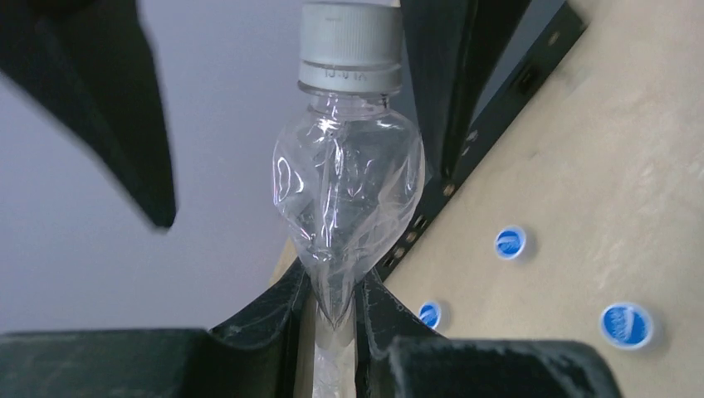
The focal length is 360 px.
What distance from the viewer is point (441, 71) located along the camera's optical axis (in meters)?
0.098

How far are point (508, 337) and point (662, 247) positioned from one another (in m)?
0.131

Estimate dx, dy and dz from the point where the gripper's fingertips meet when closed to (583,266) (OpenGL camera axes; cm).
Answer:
(18.2, -2.6, -12.5)

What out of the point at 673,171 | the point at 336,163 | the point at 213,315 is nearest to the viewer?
the point at 336,163

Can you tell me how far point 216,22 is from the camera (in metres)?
0.581

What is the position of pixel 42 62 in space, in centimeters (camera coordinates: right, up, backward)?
(-6.9, 3.0, -7.8)

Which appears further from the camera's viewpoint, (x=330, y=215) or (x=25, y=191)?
(x=25, y=191)

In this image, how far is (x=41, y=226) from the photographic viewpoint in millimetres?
543

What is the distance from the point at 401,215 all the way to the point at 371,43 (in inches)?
2.07

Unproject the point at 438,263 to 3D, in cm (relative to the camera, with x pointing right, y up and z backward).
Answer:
(9.0, -6.9, -39.2)

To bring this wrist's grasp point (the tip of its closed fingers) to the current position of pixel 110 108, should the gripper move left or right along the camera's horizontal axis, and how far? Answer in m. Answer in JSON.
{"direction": "left", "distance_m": 0.052}

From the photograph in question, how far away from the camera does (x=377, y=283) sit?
107 millimetres

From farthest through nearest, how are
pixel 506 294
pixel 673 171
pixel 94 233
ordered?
pixel 94 233, pixel 506 294, pixel 673 171

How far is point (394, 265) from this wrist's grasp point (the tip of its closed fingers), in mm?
301

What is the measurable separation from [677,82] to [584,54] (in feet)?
0.288

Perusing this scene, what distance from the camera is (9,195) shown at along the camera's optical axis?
516mm

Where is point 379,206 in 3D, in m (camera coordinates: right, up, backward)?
(0.007, -0.002, -0.111)

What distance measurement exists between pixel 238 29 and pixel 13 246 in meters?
0.483

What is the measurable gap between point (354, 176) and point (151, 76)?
0.061m

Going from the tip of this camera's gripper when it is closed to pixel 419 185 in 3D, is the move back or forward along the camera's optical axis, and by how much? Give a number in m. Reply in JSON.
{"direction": "back", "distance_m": 0.025}

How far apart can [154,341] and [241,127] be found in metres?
0.653

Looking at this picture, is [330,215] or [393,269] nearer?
[330,215]

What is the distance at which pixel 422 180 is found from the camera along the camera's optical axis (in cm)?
12.4

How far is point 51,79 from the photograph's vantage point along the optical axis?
8.0 cm

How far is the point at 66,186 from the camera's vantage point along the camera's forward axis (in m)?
0.545

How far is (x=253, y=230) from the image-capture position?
70.2 cm

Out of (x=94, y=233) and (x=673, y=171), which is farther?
(x=94, y=233)
